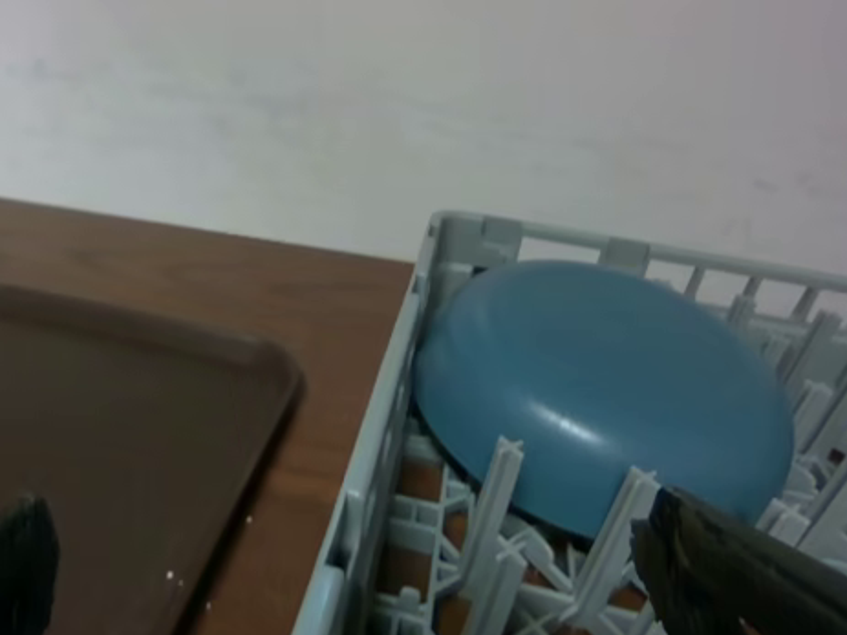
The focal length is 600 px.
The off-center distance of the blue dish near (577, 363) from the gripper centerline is 0.112 meters to the right.
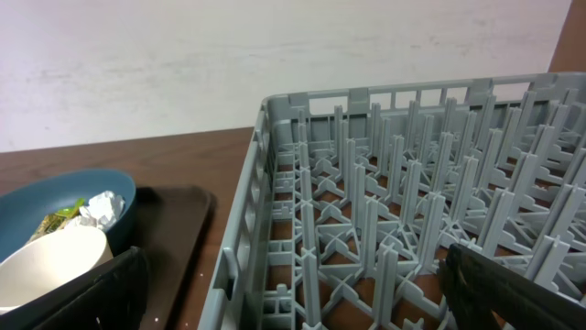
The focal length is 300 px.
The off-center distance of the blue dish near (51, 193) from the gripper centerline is 0.319 meters to the left.
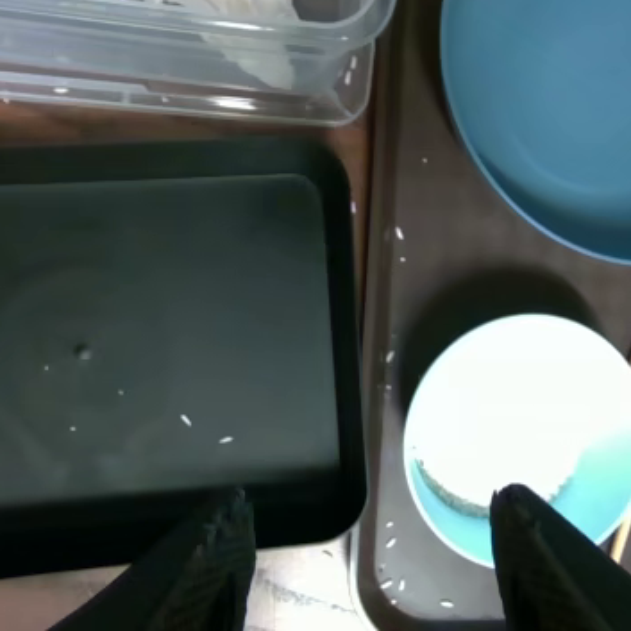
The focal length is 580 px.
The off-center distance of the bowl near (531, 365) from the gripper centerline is 0.085 meters to the right.
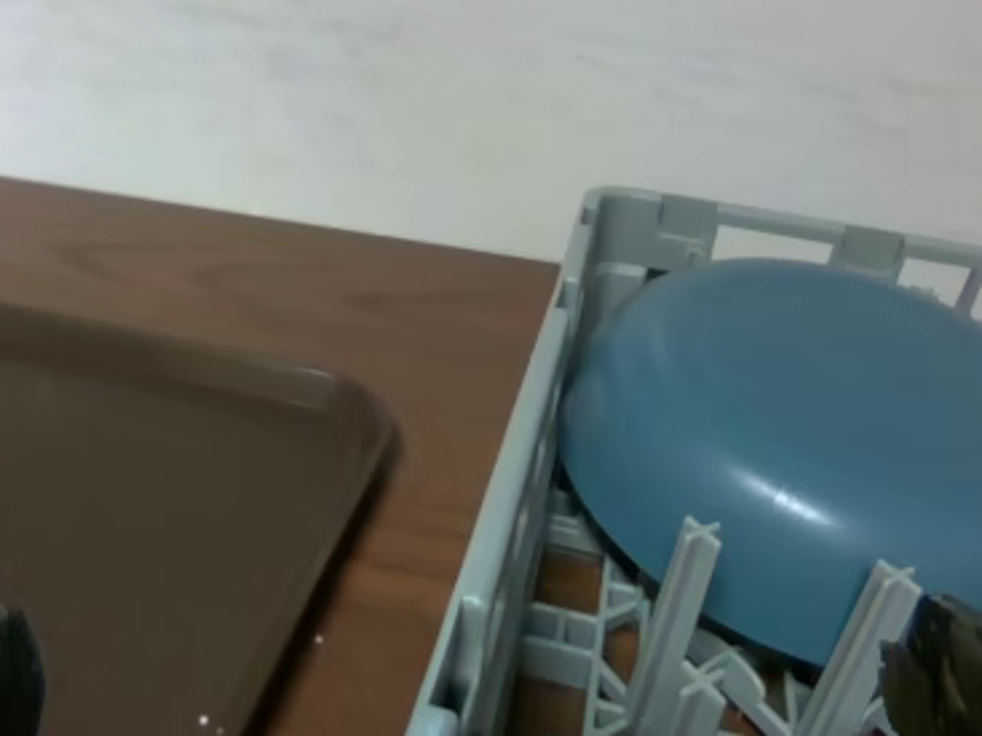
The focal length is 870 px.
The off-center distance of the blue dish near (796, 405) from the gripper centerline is 0.111 meters to the right.
